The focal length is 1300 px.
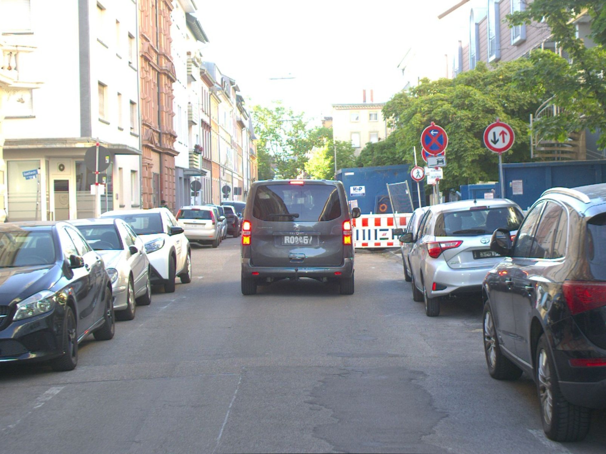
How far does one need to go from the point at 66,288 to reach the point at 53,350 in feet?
2.18

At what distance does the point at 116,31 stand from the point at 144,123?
25.7 ft

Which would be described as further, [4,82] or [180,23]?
[180,23]

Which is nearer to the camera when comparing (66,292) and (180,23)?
(66,292)

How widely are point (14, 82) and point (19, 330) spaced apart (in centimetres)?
1717

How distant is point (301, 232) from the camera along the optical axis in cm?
2039

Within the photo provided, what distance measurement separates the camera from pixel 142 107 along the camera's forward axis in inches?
2039

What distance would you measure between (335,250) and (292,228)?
758 millimetres

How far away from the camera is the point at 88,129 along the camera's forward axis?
4232 cm

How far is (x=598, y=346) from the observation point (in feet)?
25.6

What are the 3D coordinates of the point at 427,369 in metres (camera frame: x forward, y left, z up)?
(12.08, -1.16, -1.32)

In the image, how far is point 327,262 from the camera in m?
20.4

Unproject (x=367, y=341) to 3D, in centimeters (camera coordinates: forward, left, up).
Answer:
(1449, -72, -128)

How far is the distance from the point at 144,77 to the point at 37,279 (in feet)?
135

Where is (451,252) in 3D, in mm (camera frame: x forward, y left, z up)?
(17095, -1960, -339)

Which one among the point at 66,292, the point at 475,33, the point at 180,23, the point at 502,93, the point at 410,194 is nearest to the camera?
the point at 66,292

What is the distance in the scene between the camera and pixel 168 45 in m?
61.5

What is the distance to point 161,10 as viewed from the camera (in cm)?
5929

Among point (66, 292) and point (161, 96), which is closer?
point (66, 292)

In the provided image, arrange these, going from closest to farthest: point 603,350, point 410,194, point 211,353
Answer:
point 603,350, point 211,353, point 410,194

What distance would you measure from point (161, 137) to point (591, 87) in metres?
33.5

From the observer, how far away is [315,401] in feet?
33.3

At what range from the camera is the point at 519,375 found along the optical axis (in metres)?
11.0
